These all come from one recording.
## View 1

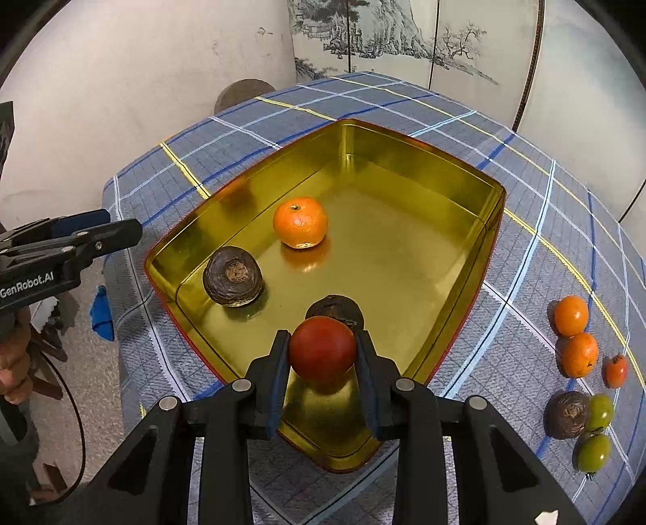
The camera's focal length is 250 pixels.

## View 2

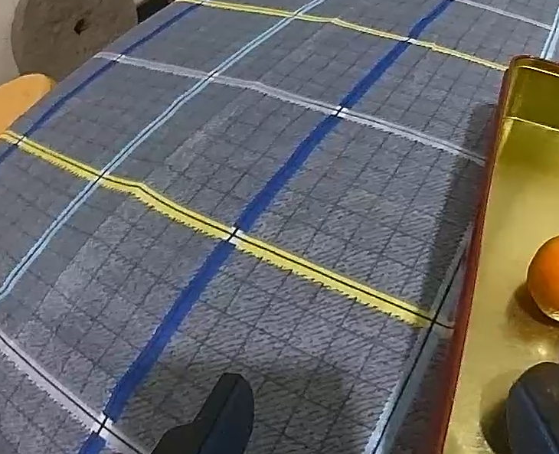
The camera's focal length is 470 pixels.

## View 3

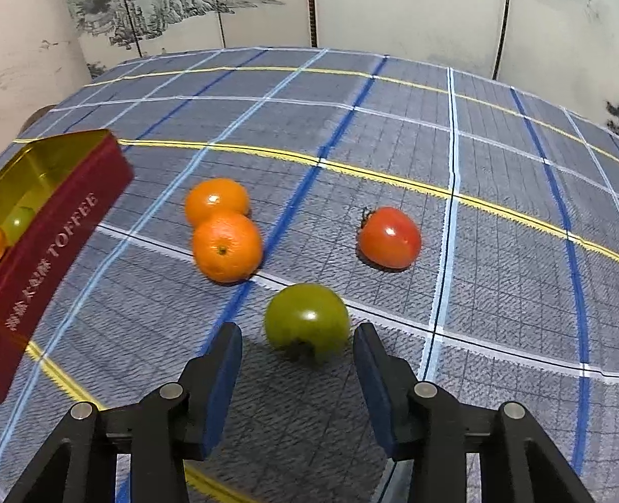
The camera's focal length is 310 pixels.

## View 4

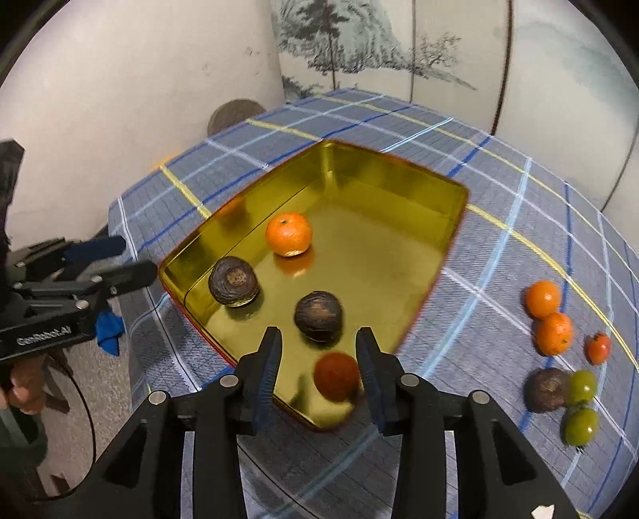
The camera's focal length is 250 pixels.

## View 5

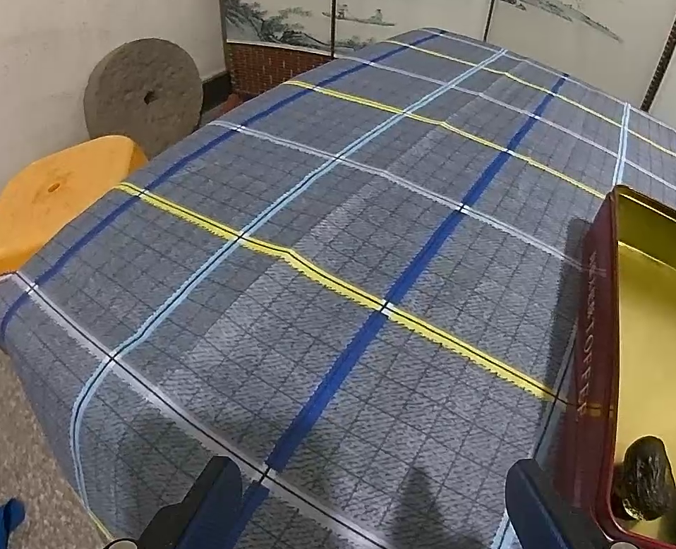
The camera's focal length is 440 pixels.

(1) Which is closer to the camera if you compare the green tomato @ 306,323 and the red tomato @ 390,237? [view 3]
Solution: the green tomato
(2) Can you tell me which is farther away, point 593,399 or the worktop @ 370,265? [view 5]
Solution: the worktop @ 370,265
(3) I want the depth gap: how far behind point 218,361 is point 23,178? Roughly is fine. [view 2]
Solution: approximately 4 inches
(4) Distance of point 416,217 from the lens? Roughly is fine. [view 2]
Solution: approximately 9 inches
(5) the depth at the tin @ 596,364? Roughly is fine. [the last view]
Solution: approximately 7 inches
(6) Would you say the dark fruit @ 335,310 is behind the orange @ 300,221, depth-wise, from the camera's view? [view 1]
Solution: no
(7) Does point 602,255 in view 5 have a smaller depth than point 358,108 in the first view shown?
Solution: yes
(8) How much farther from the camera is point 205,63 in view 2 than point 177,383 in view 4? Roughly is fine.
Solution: 7 inches
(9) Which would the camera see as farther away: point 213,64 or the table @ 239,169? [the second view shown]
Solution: point 213,64
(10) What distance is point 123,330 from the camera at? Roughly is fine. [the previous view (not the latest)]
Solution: approximately 35 inches
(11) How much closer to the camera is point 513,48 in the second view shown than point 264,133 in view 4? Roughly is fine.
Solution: 3 inches
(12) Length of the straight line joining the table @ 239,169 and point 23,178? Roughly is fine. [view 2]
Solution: approximately 6 inches
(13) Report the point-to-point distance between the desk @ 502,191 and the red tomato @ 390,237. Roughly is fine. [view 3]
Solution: approximately 5 inches
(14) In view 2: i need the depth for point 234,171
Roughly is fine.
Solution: approximately 10 inches
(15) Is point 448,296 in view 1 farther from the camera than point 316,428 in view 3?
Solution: yes
